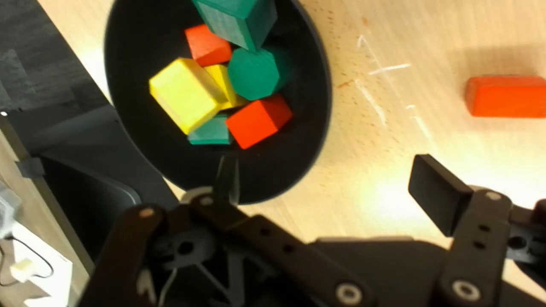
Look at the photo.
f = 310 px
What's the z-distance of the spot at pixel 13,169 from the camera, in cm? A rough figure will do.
79 centimetres from the camera.
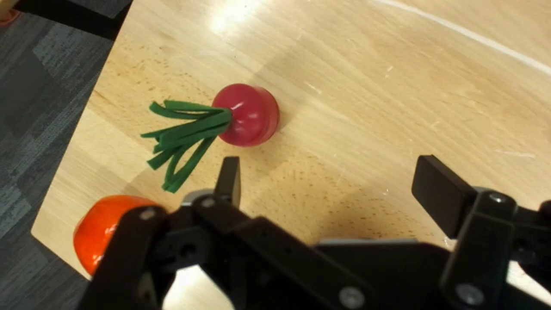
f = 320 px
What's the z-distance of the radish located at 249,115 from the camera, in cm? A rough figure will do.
23 centimetres from the camera.
